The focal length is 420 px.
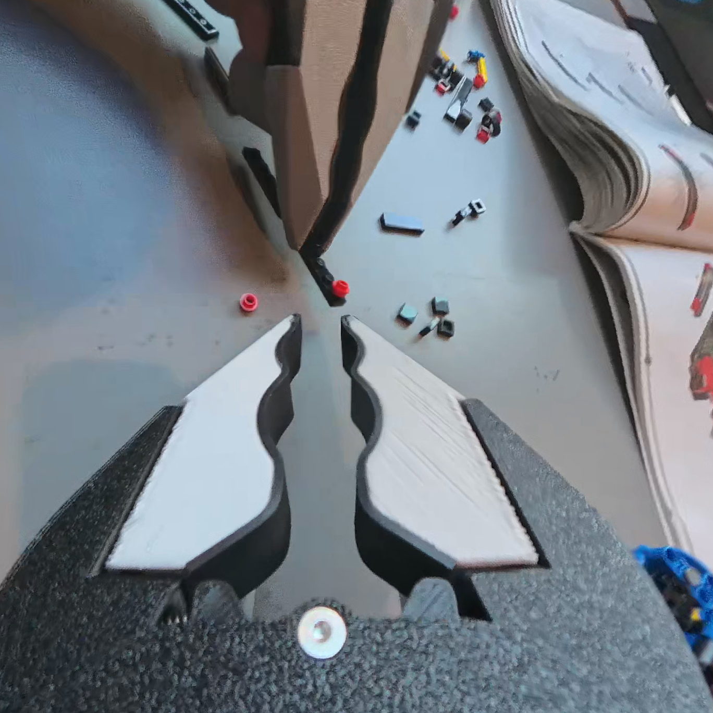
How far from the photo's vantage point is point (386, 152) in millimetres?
242

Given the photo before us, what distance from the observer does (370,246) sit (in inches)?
8.37

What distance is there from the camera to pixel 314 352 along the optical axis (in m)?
0.179

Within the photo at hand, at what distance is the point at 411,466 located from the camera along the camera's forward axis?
0.081 m

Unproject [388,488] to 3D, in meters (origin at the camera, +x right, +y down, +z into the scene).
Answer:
(0.006, 0.024, 0.076)

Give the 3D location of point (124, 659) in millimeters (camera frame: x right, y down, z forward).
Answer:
(-27, 35, 46)

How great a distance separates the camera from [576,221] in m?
0.291

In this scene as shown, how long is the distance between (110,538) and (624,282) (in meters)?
0.277

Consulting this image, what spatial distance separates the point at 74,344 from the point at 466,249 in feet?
0.644

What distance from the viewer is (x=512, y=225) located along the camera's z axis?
264 mm

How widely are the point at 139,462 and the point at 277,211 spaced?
14.0 cm

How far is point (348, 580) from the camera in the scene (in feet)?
0.497

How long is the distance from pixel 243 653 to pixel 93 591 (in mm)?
25

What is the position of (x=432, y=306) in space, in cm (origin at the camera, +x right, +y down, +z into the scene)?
(3.7, -2.5, 21.5)

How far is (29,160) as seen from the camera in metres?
0.156

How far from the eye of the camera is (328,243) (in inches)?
7.04
